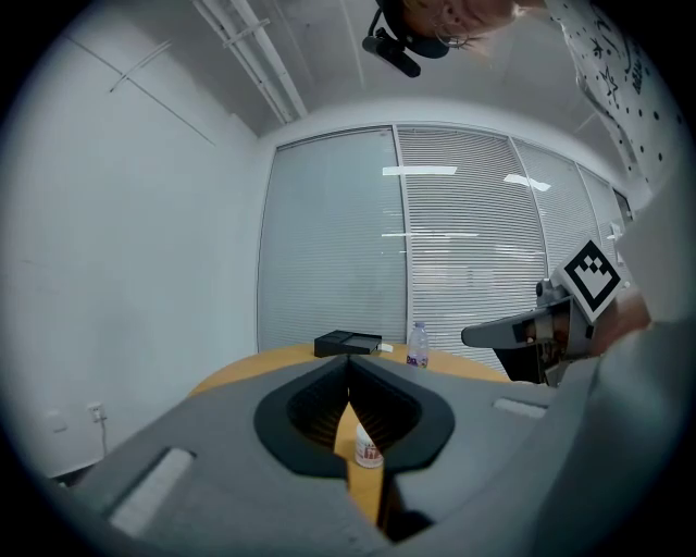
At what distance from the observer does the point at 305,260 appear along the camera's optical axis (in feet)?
3.649

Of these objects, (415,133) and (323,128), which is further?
(323,128)

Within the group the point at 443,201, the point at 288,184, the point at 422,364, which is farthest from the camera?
the point at 288,184

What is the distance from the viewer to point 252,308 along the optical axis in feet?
3.723

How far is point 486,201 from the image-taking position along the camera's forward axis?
887mm

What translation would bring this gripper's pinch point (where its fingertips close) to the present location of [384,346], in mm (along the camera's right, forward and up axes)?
(188, 699, -317)

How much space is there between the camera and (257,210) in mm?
1215

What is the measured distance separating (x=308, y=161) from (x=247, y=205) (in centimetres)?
65.0

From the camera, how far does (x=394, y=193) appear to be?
40.64 inches

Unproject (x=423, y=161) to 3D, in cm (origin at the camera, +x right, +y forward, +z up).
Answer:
(56.9, 100.5, 85.4)

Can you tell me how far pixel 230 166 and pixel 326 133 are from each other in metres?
0.894

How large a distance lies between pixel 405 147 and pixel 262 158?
131.0 cm

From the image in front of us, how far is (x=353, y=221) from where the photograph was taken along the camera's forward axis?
1.069m

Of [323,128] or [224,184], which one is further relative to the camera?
[323,128]

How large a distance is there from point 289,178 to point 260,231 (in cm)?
50.4

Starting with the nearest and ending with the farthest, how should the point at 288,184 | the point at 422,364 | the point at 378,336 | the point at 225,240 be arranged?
the point at 422,364, the point at 378,336, the point at 225,240, the point at 288,184

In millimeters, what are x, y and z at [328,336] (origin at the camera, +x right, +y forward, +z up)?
(-87, 756, -292)

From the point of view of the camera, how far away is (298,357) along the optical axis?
0.664 meters

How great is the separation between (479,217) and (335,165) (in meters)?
1.117

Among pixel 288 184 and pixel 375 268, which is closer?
pixel 375 268

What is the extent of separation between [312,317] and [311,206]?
0.801 metres

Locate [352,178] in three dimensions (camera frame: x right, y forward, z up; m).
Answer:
(0.043, 1.102, 0.718)

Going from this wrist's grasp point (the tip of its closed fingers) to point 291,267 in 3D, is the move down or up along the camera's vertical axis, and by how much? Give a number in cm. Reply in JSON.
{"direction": "up", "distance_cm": 11.8}

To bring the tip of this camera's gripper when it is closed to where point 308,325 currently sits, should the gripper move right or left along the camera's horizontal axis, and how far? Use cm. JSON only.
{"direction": "left", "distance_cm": 27.0}

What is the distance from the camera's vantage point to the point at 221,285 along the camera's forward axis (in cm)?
103.9

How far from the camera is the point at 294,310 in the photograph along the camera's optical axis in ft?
3.597

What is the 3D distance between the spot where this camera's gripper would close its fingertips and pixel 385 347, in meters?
0.781
